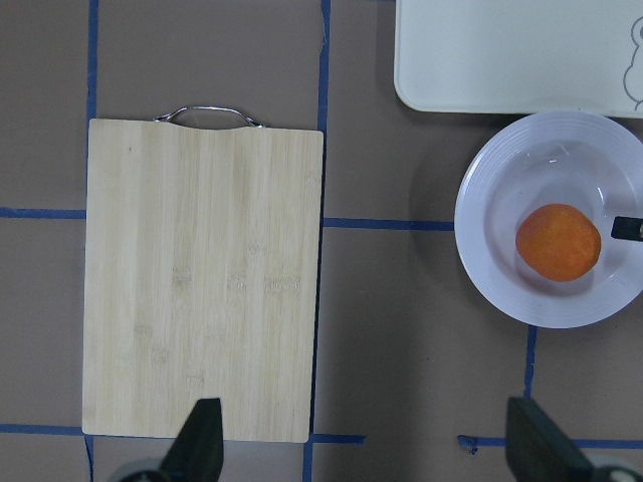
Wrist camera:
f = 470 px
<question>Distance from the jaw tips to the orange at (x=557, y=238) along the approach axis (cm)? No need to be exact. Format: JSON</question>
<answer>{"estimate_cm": 30}</answer>
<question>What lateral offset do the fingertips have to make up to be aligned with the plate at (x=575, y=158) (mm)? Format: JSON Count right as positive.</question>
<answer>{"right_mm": 247}</answer>
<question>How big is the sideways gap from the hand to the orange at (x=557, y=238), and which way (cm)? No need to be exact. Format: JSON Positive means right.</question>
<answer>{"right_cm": 21}</answer>
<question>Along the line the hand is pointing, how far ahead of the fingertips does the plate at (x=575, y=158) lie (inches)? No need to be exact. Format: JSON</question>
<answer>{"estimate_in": 14}</answer>
